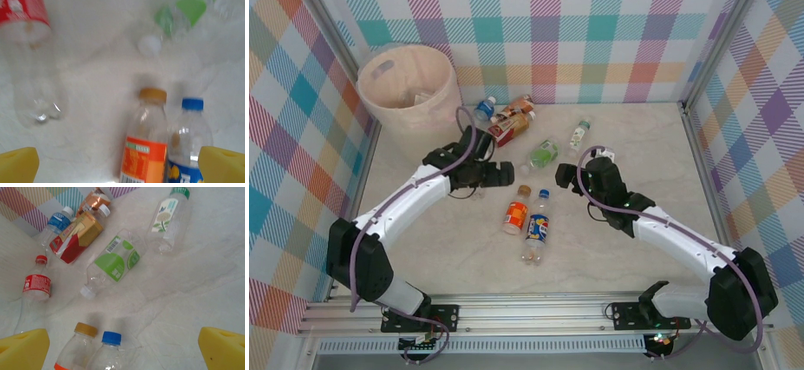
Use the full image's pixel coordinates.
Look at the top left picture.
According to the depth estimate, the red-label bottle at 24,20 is 17 cm from the camera.
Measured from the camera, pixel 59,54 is 24 cm away.
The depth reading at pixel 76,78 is 24 cm.
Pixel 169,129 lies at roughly 27 cm from the camera.
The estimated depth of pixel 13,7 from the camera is 17 cm.
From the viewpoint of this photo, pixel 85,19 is 25 cm away.
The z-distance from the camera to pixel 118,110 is 25 cm.
